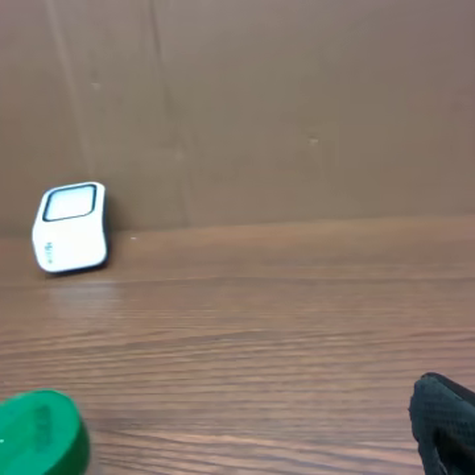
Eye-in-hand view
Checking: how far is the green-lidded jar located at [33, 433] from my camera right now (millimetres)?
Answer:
approximately 223mm
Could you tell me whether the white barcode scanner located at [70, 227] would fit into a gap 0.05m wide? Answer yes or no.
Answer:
no
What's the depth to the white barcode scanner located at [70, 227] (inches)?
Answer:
approximately 21.3in
